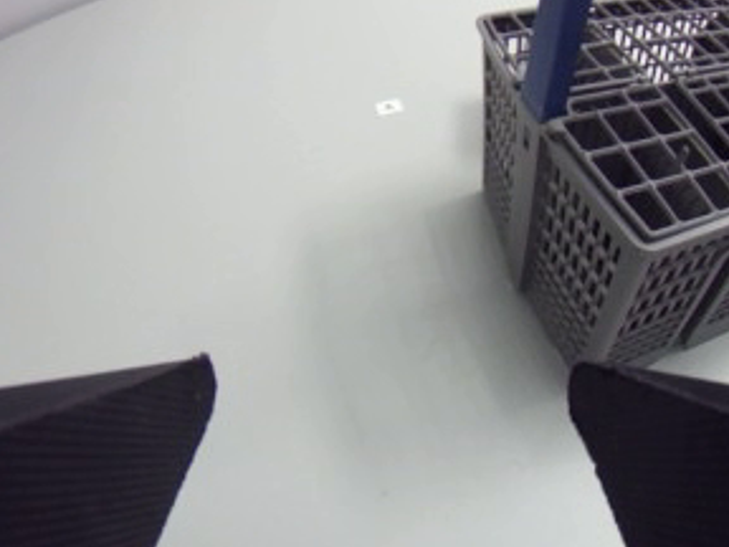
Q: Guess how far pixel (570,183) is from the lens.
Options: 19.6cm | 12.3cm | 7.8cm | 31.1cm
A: 19.6cm
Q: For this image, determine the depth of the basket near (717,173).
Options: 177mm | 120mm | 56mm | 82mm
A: 177mm
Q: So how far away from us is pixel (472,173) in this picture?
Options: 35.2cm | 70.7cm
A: 35.2cm
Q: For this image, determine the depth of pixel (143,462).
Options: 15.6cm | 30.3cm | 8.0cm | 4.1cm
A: 8.0cm
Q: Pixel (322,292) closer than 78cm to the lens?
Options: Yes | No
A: Yes
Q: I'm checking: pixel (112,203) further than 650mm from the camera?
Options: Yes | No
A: No
